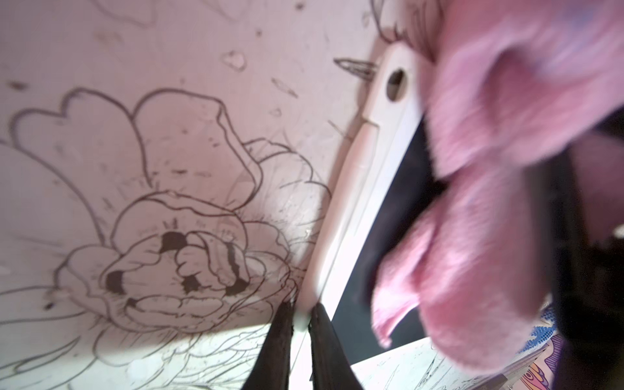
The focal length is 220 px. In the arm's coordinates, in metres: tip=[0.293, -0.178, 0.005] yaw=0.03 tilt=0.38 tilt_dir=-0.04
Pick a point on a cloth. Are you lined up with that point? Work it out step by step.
Cloth: pixel (489, 169)
Going straight down, the gripper lands at: (301, 314)
Offset right in the picture ≈ 0.054 m
Offset up in the picture ≈ 0.063 m
Picture right, in the arm's axes = (cos(yaw), sin(yaw)) = (cos(0.03), sin(0.03)) = (1.000, 0.030)
Picture up, in the arm's axes = (-sin(yaw), cos(yaw)) = (-0.030, 1.000)
Move = offset right * picture right + offset up * picture up = 0.054 * (1.000, 0.030) + 0.063 * (-0.030, 1.000) = (0.052, 0.065) m
Goal = tip + move = (0.293, -0.178) + (0.052, 0.065) = (0.345, -0.113) m
Distance to move = sqrt(0.052^2 + 0.065^2) = 0.083 m
Lined up (within 0.02 m)? 0.083 >= 0.02, so no
